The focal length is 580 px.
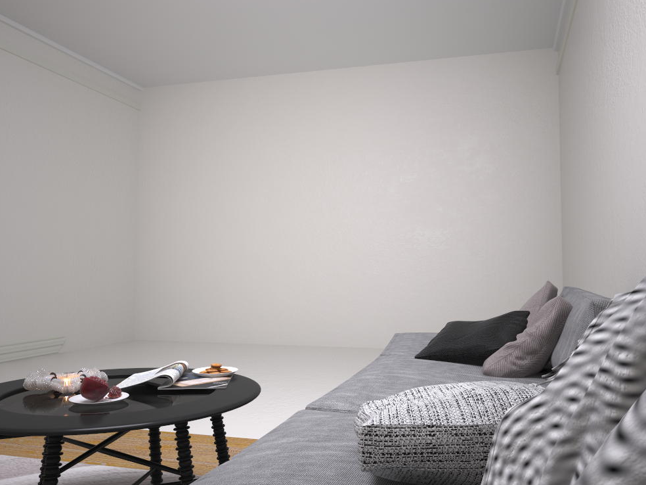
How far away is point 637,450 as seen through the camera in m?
0.34

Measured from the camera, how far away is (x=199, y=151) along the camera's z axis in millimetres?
7271

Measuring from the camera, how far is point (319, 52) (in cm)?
628

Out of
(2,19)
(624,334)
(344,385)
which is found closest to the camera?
(624,334)

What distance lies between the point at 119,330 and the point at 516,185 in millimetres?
4916

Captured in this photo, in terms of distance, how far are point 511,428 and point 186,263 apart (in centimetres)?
689

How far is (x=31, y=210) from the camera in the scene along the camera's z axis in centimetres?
585

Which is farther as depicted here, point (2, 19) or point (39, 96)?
point (39, 96)

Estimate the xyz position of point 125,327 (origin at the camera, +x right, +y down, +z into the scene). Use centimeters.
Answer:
(-242, 104, 724)

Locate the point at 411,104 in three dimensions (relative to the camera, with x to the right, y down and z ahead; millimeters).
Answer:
(998, -1551, 6489)

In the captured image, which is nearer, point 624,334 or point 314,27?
point 624,334

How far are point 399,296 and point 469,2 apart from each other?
3.06 m

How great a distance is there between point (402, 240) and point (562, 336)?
4.48m

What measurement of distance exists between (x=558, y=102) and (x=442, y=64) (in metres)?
1.31

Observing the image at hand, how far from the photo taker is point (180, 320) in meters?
7.23

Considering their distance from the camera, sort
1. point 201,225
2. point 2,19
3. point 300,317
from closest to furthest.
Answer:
1. point 2,19
2. point 300,317
3. point 201,225

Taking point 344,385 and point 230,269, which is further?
point 230,269

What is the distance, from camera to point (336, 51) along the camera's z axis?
6.25 m

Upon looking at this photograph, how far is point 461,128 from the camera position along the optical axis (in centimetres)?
631

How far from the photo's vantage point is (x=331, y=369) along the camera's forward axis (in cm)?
504

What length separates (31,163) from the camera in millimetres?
5856

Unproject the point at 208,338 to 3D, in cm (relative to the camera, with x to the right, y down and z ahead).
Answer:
(-138, 116, 710)

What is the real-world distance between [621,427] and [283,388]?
158 inches
